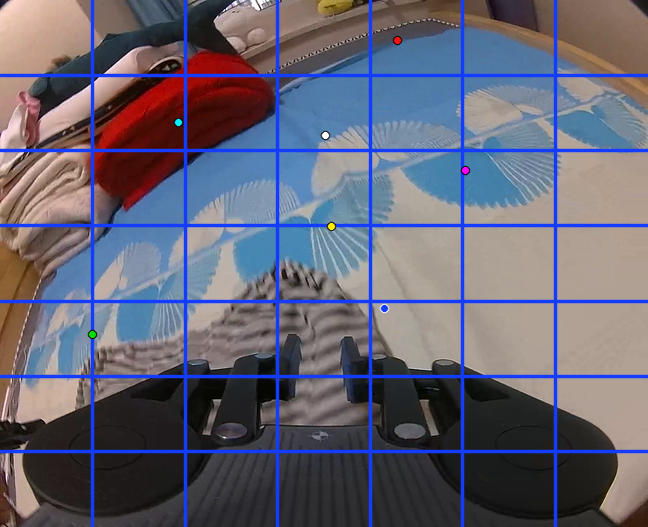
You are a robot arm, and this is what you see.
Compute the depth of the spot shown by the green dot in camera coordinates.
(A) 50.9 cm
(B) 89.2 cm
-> (A) 50.9 cm
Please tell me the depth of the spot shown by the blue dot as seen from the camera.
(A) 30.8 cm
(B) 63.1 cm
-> (A) 30.8 cm
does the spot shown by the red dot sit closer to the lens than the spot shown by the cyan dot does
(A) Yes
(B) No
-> (B) No
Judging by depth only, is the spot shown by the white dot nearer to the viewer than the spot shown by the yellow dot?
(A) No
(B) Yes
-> (A) No
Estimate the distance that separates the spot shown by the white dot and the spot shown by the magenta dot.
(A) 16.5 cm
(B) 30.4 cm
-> (B) 30.4 cm
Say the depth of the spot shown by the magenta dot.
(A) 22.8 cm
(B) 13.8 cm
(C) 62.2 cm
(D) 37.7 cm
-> (D) 37.7 cm
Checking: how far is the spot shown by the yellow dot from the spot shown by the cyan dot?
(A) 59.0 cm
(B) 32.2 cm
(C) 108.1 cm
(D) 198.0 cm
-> (A) 59.0 cm
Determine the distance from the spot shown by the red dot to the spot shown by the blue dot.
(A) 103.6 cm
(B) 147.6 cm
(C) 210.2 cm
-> (A) 103.6 cm
